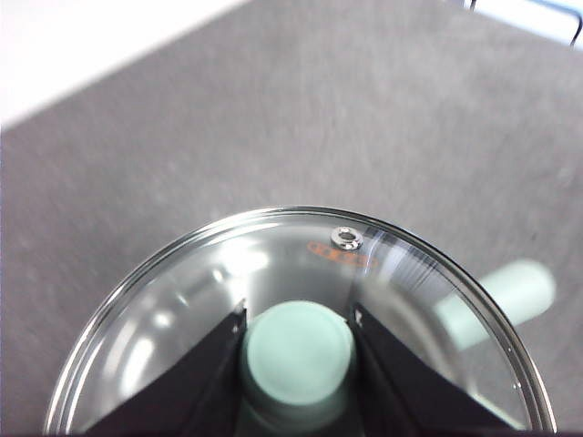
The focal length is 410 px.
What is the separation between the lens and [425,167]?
451mm

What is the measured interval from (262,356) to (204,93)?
1.567ft

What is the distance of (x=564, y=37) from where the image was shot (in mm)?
616

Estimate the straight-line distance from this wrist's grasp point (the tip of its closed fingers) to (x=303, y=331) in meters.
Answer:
0.017

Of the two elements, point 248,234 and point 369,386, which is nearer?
point 369,386

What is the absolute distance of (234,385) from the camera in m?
0.101

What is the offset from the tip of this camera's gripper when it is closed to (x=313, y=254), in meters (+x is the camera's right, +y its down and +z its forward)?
(0.005, -0.015, 0.046)

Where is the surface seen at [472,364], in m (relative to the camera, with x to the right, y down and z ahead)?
(0.061, 0.051, 0.146)

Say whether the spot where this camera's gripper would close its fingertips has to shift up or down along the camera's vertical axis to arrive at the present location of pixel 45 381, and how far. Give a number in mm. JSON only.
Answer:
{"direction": "down", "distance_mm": 92}

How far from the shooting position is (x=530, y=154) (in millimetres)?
463

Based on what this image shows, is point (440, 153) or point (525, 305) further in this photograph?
point (440, 153)

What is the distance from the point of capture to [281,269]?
0.543ft

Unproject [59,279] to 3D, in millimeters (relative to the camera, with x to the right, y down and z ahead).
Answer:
(-207, 53, 361)

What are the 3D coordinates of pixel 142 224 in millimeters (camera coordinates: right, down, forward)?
(-150, 5, 398)

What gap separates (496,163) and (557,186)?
6.3cm

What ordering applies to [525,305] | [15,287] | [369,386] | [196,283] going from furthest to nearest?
[15,287] > [525,305] > [196,283] > [369,386]

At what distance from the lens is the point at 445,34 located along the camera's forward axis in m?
0.618

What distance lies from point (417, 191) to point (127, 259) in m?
0.290

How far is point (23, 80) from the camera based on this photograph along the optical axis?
0.476m

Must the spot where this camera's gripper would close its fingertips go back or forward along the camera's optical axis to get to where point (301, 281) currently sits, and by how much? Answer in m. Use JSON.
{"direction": "forward", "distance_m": 0.039}

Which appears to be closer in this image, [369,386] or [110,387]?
[369,386]

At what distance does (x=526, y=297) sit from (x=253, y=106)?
14.94 inches

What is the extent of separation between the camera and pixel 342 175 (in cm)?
44.3

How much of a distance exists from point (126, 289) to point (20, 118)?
0.450 metres

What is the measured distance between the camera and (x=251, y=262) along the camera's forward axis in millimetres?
167

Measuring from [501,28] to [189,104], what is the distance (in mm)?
480

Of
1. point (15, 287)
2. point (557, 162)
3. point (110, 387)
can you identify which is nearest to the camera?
point (110, 387)
